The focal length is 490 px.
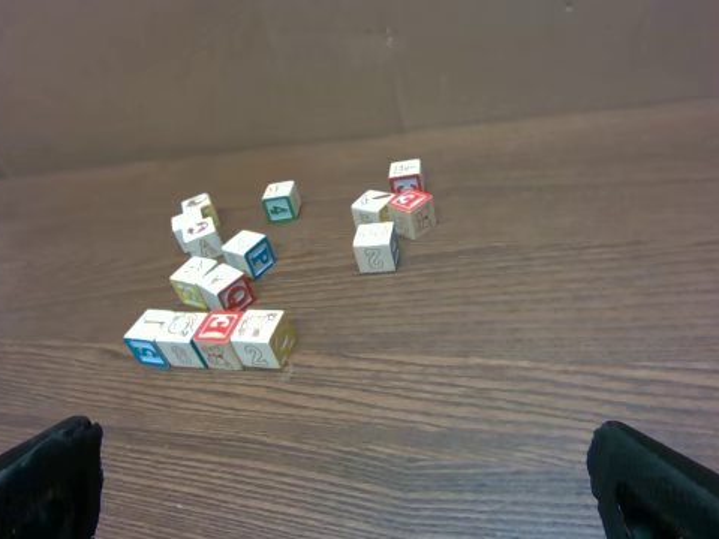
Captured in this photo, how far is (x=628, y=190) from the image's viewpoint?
0.412m

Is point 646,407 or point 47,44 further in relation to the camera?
point 47,44

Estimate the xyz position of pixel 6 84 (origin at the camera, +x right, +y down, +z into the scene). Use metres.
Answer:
(-0.557, -0.292, 0.756)

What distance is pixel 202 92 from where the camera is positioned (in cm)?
66.0

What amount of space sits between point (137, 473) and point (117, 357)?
122 mm

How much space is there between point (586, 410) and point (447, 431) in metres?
0.076

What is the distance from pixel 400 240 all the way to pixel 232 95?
1.209 feet

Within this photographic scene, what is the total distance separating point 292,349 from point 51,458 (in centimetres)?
27.2

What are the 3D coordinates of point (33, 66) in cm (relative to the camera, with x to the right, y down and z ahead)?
(-48.9, -30.5, 71.8)

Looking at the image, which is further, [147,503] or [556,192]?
[556,192]

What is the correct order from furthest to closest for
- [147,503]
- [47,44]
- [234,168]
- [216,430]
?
[47,44] → [234,168] → [216,430] → [147,503]

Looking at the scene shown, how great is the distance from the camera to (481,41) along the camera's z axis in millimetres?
531

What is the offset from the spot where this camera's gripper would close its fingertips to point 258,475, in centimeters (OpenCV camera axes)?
(-5.7, 8.3, 18.1)

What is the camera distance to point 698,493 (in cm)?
6.7

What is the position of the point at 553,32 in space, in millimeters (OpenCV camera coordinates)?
(204, -250, 507)

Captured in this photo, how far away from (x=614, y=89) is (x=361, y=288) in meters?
0.374

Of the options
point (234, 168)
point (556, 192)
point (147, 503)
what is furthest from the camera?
point (234, 168)

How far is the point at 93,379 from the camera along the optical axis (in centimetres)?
37.1

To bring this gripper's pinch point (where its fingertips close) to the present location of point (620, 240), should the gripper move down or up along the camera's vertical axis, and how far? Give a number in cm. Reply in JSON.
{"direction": "up", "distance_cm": 5.6}

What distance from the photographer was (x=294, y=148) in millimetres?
655

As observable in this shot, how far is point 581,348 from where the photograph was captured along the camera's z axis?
0.296 m

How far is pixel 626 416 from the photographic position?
0.255 meters

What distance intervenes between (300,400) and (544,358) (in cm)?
15.5

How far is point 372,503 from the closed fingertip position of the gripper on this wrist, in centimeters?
17.6

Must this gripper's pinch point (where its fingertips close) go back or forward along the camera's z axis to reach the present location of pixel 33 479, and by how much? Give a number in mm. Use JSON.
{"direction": "back", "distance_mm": 20}

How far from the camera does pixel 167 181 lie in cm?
66.3
